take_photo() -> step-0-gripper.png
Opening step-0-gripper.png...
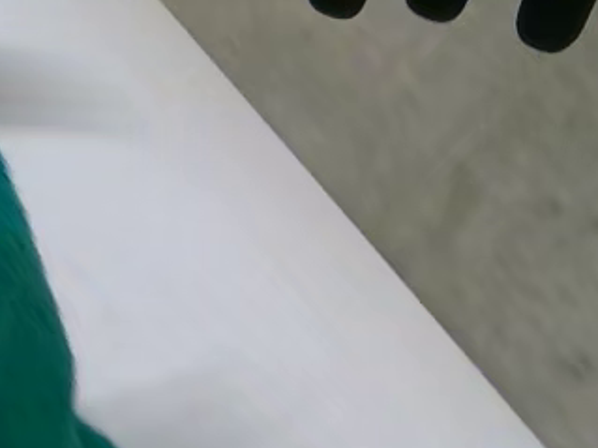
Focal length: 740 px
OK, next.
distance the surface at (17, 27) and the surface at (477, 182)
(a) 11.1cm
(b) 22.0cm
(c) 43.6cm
c
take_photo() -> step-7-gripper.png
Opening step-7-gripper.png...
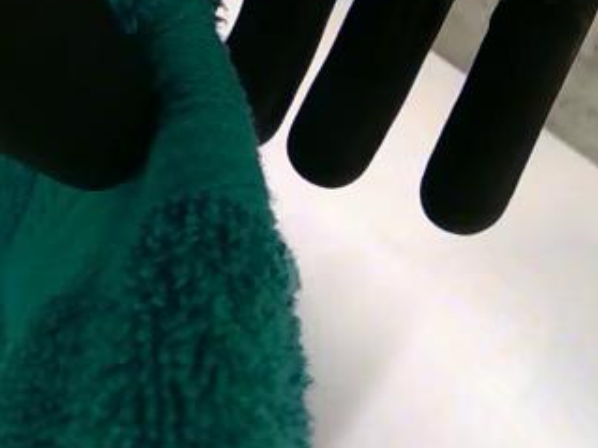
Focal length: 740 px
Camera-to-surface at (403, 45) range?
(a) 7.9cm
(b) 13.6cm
b
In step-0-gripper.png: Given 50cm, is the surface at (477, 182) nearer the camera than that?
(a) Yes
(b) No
b
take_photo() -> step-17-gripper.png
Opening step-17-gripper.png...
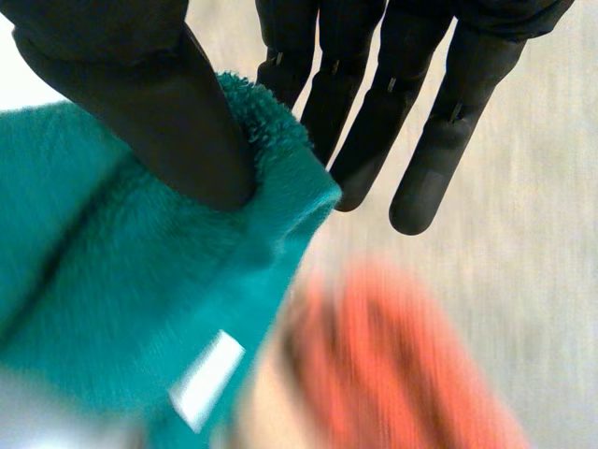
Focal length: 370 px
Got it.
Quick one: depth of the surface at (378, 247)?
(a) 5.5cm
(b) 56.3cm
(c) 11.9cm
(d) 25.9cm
b
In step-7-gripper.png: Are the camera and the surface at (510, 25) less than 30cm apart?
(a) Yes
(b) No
a
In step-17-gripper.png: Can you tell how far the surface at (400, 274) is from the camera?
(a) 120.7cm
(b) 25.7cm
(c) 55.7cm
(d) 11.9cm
c
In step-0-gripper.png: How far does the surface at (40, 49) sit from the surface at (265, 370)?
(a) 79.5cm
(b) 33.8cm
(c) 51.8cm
b
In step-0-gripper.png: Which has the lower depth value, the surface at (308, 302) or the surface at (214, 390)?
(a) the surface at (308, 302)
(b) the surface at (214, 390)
b
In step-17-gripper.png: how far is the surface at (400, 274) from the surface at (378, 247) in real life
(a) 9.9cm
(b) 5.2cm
b
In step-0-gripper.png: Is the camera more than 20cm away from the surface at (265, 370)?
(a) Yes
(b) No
a
